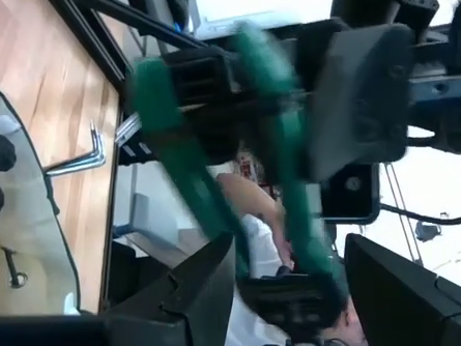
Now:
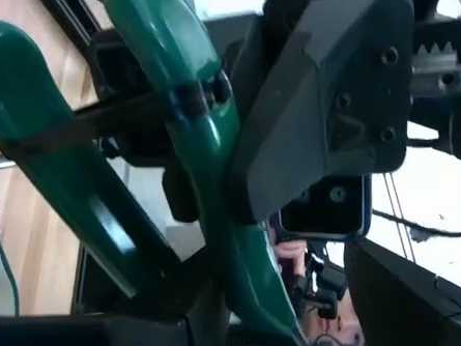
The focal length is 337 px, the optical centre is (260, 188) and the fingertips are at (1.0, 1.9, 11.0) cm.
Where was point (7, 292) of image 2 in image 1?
[70, 279]
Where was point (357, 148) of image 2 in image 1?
[374, 141]
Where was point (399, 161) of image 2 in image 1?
[402, 153]
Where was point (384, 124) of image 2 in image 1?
[393, 122]
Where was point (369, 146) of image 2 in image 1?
[381, 139]
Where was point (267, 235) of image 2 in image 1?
[314, 202]
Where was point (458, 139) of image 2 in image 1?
[451, 133]
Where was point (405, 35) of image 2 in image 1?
[408, 56]
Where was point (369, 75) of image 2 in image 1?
[381, 85]
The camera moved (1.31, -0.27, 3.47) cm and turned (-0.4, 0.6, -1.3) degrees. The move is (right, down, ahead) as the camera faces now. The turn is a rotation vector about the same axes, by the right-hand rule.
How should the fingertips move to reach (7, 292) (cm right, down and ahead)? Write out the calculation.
Same point in image 1: (70, 279)
Lens distortion: small
Without the rotation = (70, 279) rotated by (0.4, -0.6, 1.3) degrees = (64, 273)
Disparity in x = 64 - 7 = 57 px
Pixels from centre = 64 - 260 = -196 px
Depth = (focal length * move right - pixels from centre * move ahead) / disparity = (337 * 1.31 - (-196) * 3.47) / 57 = (441.47 - (-680.12)) / 57 = 1121.59 / 57 = 19.7 cm
Right of the camera ~ -15.1 cm
Down from the camera ~ 6.2 cm
From the fingertips = (right, down, depth) - fingertips = (-15.1, 6.2, 19.7) - (1.0, 1.9, 11.0) = (-16.1, 4.3, 8.7) cm
Between the fingers? no
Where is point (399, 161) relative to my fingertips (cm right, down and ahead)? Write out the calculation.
Same point in image 1: (402, 153)
Lens distortion: small
Without the rotation = (402, 153) rotated by (0.4, -0.6, 1.3) degrees = (399, 154)
Disparity in y = 154 - 161 = -7 px, too small to triangulate
Estimated depth ~ 11.2 cm
Right of the camera = (x - centre x) * depth / focal length = (399 - 260) * 11.2 / 337 = 4.6 cm
Down from the camera = (y - centre y) * depth / focal length = (161 - 188) * 11.2 / 337 = -0.9 cm
From the fingertips = (right, down, depth) - fingertips = (4.6, -0.9, 11.2) - (1.0, 1.9, 11.0) = (3.6, -2.8, 0.2) cm
Between the fingers? no
